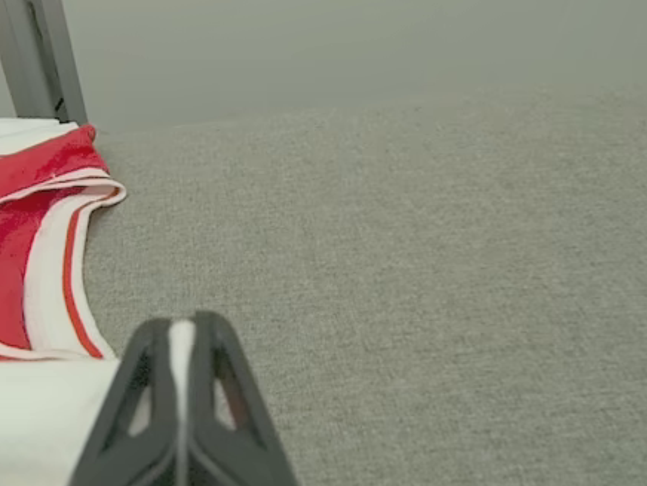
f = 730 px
Can you tell how much farther the camera is from the spot at (204, 66) than from the spot at (588, 446)? I need it in metres. Format: JSON
Answer: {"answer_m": 0.458}
Please determine how far apart the spot at (521, 473) and the spot at (447, 317) are. I need it in metres. Format: JSON
Answer: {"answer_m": 0.063}
Report the depth difference of the spot at (352, 198) with respect to the spot at (447, 317). I need it in metres. Format: JSON
Answer: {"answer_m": 0.067}
The spot at (612, 263) is how far from the spot at (352, 198)? I need it in metres. Format: JSON
Answer: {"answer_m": 0.100}
